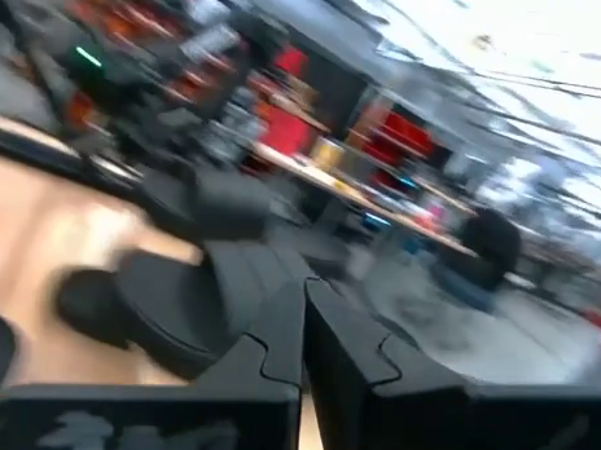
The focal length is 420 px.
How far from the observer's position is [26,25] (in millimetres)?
564

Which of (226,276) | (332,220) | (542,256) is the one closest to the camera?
(226,276)

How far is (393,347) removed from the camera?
7.0 cm

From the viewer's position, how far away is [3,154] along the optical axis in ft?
2.035

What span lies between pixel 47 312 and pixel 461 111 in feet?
13.941

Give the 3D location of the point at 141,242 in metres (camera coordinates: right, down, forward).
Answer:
(-0.244, 0.027, 0.622)

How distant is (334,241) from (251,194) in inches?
5.31

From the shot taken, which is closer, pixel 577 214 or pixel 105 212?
pixel 105 212

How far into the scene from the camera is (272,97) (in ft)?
7.103

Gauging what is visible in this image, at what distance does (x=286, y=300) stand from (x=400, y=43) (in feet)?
14.379

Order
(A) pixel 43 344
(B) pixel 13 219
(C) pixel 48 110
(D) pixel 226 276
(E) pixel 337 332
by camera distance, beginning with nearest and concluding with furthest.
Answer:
(E) pixel 337 332 → (D) pixel 226 276 → (A) pixel 43 344 → (B) pixel 13 219 → (C) pixel 48 110

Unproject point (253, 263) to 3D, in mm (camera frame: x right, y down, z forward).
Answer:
(-31, 25, 271)

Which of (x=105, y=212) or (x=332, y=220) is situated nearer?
(x=105, y=212)

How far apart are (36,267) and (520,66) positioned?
431.6 centimetres

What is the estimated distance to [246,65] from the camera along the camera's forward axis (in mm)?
738

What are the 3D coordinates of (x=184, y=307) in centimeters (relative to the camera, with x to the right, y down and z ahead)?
(-7.0, 5.0, 24.8)

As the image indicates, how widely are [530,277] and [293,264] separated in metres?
4.138

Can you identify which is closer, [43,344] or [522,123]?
[43,344]

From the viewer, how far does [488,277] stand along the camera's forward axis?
9.417ft

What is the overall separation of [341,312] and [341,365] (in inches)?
0.58

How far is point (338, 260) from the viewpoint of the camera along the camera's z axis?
46.5 cm

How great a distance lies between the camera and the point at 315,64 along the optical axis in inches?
155.16

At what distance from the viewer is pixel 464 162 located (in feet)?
12.849
